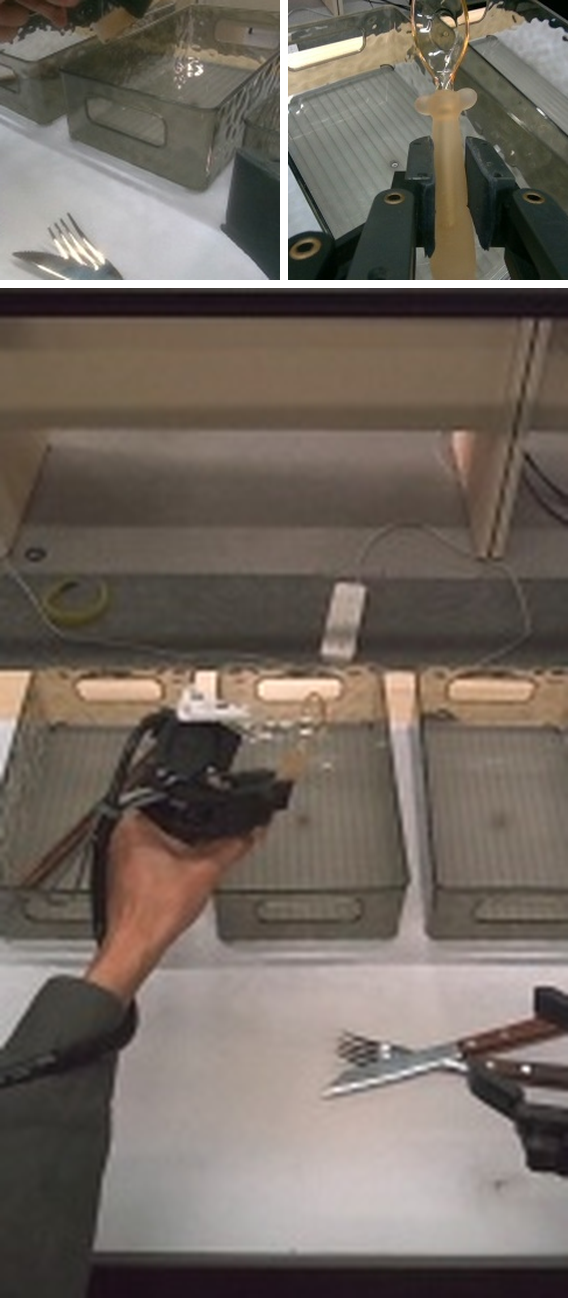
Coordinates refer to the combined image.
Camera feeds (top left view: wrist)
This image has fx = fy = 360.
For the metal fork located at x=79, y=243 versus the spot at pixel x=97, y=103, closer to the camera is the metal fork located at x=79, y=243.
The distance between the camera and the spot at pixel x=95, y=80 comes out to 29.9 cm.
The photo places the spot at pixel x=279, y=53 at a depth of 34.3 cm.
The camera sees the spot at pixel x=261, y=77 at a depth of 31.9 cm.
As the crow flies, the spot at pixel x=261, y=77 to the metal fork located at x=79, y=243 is 20.2 cm.
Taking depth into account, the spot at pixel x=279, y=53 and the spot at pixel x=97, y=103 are 17.9 cm apart.
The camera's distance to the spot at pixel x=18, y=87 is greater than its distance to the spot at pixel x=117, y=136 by 5.6 cm.
